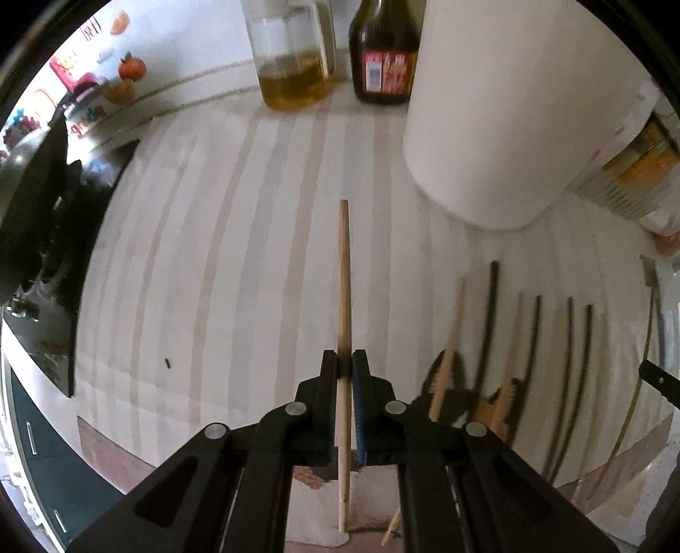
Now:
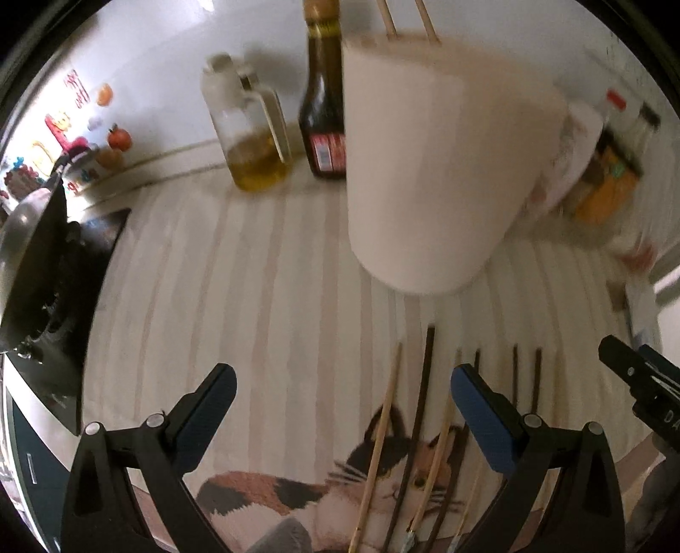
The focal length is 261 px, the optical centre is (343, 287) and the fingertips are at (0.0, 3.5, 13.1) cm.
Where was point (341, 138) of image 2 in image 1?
[397, 56]
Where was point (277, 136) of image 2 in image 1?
[325, 46]
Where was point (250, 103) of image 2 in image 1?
[297, 11]
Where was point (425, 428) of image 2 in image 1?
[487, 379]
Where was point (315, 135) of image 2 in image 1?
[367, 51]
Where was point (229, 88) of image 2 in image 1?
out of view
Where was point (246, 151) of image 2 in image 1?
[285, 63]
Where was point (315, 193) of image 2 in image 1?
[361, 114]
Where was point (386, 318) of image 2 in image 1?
[447, 248]
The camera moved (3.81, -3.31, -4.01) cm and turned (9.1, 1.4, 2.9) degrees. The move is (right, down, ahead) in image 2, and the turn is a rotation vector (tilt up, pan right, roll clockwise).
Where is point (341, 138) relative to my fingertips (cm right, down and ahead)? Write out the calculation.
Same point in image 1: (397, 56)
Lens distortion: too large to triangulate
Depth by eye ≈ 24.4 cm
Right of the camera ≈ -0.2 cm
Down from the camera ≈ -15.7 cm
From the fingertips = (right, down, depth) - fingertips = (-0.2, -15.7, 24.4) - (0.0, 3.5, 13.1) = (-0.2, -19.2, 11.3) cm
Between the fingers? no
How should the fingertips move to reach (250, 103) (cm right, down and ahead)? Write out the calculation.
Same point in image 1: (297, 11)
Lens distortion: large, but it has little effect on this depth
With the camera's turn undone = (297, 11) rotated by (-9.1, -1.4, -2.9) degrees = (286, 88)
Parallax in x = 286 - 250 = 36 px
Pixels from centre = 286 - 343 = -57 px
Depth = (focal length · move right - pixels from centre · move ahead) / parallax = (261 · 3.81 - (-57) · (-4.01)) / 36 = (994.41 - 228.57) / 36 = 765.84 / 36 = 21.3 cm
Right of the camera ≈ -9.8 cm
Down from the camera ≈ -19.6 cm
From the fingertips = (right, down, depth) - fingertips = (-9.8, -19.6, 21.3) - (0.0, 3.5, 13.1) = (-9.8, -23.1, 8.2) cm
Between the fingers? no
